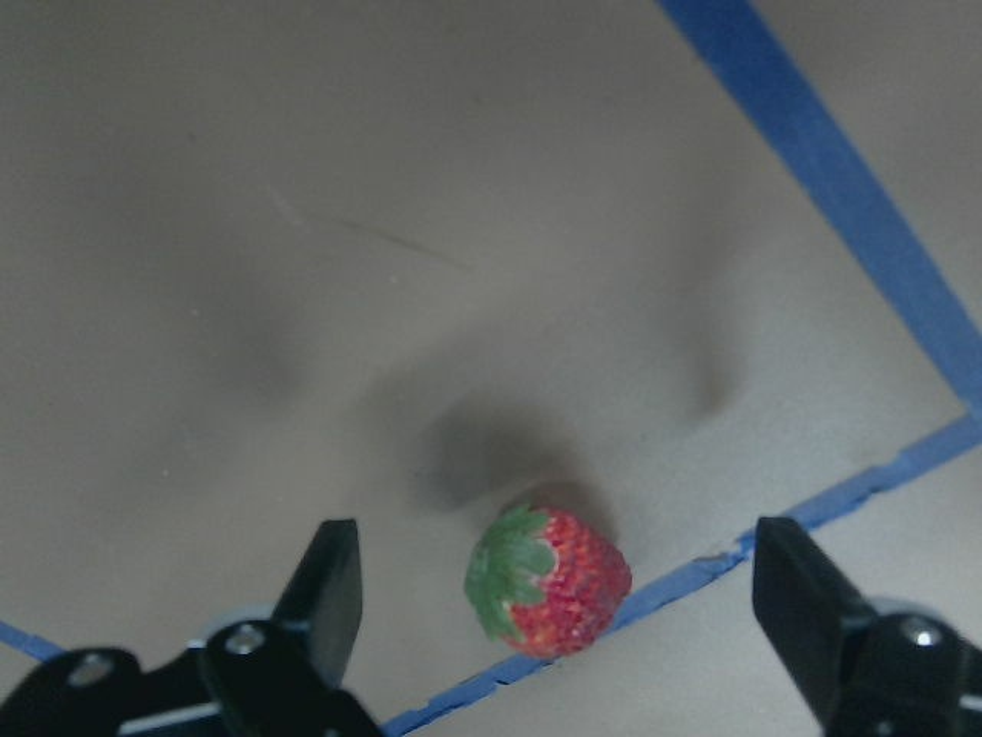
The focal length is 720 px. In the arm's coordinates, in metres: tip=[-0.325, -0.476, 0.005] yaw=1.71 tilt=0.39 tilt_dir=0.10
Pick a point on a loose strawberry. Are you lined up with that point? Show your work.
Loose strawberry: at (548, 582)
Going straight down, the gripper lands at: (554, 540)
Gap right in the image ≈ -0.002 m
Gap up in the image ≈ 0.002 m
Image right, in the arm's axes = (cos(yaw), sin(yaw)) = (cos(1.71), sin(1.71)) = (-0.139, 0.990)
Image up, in the arm's axes = (-sin(yaw), cos(yaw)) = (-0.990, -0.139)
Move = gap right × image right + gap up × image up = -0.002 × (-0.139, 0.990) + 0.002 × (-0.990, -0.139) = (-0.002, -0.002) m
Target = tip + move = (-0.325, -0.476) + (-0.002, -0.002) = (-0.327, -0.478) m
Length of the move = √((-0.002)² + (-0.002)²) = 0.003 m
Lined up (within 0.02 m)? 0.003 < 0.02, so yes
